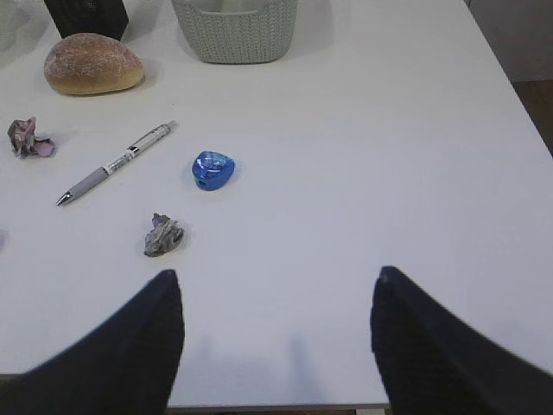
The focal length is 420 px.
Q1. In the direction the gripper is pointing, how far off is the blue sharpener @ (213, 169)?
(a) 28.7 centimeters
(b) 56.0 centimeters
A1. a

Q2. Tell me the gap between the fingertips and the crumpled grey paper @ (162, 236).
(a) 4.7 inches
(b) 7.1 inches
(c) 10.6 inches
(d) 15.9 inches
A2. c

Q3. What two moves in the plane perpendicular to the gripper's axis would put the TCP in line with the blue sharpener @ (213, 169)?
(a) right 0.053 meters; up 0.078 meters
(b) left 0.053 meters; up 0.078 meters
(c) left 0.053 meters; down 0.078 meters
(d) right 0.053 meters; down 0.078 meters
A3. c

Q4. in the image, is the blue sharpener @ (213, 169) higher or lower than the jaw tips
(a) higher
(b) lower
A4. a

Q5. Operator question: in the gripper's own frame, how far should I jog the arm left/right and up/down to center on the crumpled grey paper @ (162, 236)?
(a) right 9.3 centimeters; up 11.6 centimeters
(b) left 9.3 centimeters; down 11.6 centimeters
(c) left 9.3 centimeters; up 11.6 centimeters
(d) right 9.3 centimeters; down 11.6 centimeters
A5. b

